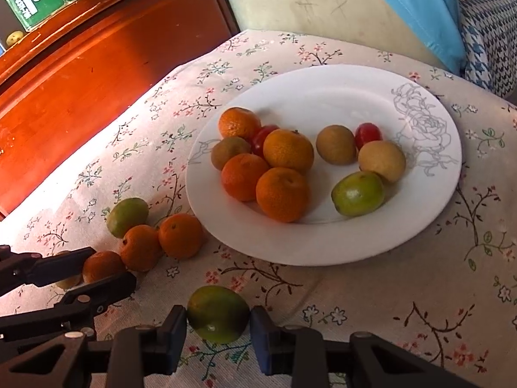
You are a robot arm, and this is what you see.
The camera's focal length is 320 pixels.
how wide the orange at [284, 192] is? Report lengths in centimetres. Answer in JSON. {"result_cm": 3.1}
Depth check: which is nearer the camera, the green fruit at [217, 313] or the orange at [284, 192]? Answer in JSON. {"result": "green fruit"}
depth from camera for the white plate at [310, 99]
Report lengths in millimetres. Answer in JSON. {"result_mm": 249}
